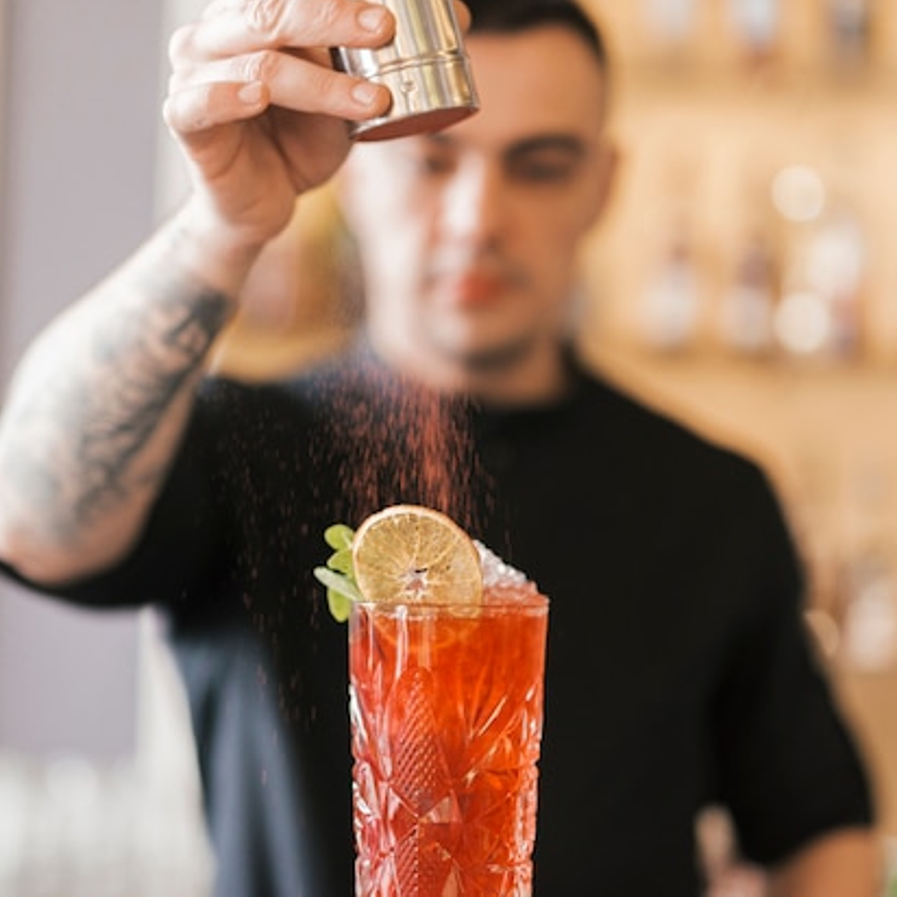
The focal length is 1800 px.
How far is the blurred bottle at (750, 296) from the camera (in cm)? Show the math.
Endpoints: (754, 236), (750, 356)
Physical span ≈ 23.8 cm
Apparent span = √((754 - 750)² + (356 - 236)²) = 120 px
Depth = focal length × physical span / apparent span = 1800 × 23.8 / 120 = 357.0 cm
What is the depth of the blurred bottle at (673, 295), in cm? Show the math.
Endpoints: (676, 224), (676, 351)
Physical span ≈ 24.9 cm
Apparent span = 351 - 224 = 127 px
Depth = focal length × physical span / apparent span = 1800 × 24.9 / 127 = 352.9 cm
